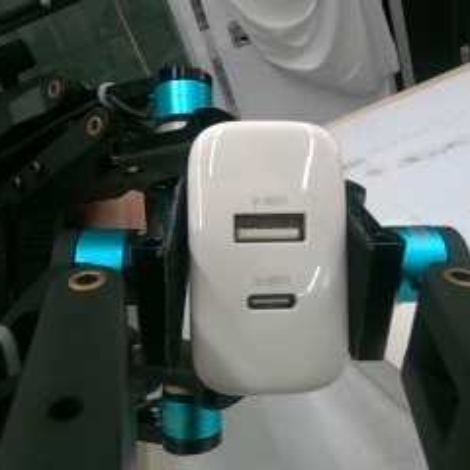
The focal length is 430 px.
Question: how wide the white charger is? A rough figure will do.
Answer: 3 centimetres

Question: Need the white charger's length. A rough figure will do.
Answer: 5 centimetres

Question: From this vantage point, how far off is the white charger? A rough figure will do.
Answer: 9 centimetres

